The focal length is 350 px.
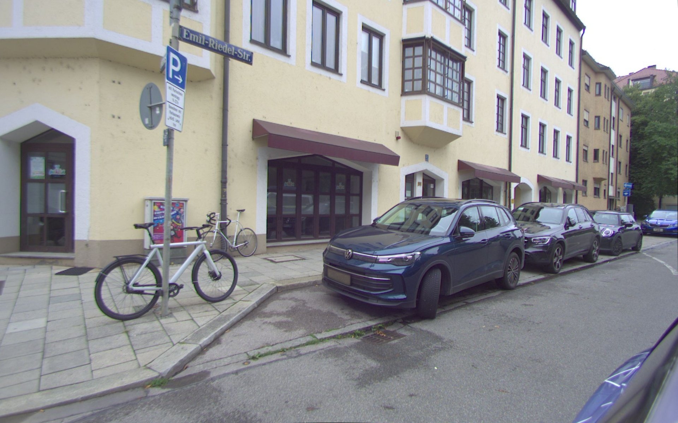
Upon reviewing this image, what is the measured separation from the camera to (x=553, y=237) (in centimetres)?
806

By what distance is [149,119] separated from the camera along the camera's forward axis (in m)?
4.77

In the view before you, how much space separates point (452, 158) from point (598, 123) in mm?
27929

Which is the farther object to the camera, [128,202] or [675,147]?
[675,147]

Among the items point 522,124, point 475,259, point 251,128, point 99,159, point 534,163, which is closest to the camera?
point 475,259

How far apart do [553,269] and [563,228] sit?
1178mm

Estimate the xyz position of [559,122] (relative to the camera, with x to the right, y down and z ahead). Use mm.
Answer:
(15306, -5569, 23836)

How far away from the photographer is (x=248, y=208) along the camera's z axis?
28.3 ft

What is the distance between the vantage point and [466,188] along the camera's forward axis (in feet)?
56.1

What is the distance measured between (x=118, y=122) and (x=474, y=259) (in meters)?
6.87

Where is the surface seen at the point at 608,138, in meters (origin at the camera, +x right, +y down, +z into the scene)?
(23.96, -5.81, 30.63)

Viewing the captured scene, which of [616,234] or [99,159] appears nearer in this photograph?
[99,159]

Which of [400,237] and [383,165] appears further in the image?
[383,165]

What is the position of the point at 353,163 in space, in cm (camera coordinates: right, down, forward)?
(62, -137, 1133)

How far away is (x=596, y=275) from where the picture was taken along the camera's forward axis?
795 cm

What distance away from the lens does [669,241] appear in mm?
16119

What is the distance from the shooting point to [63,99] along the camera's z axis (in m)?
6.60

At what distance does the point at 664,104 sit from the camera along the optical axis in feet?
140

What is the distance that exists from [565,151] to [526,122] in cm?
633

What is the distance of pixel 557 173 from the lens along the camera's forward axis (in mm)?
23694

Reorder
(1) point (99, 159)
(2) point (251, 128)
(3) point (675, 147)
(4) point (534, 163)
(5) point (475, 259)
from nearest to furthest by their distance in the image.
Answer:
(5) point (475, 259)
(1) point (99, 159)
(2) point (251, 128)
(4) point (534, 163)
(3) point (675, 147)

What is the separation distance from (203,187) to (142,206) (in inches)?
51.2

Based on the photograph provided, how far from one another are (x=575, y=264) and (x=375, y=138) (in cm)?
666
